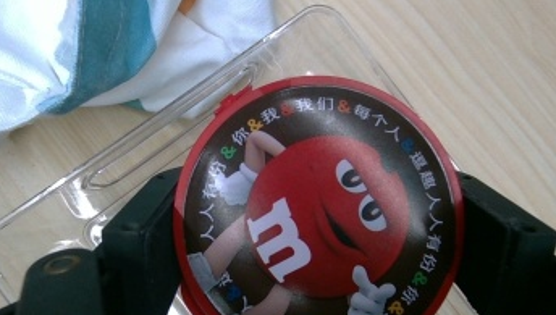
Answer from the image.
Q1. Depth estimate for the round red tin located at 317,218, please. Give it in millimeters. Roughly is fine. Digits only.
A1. 68

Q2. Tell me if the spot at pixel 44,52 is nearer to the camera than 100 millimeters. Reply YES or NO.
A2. NO

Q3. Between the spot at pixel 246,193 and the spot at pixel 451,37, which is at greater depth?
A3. spot at pixel 451,37

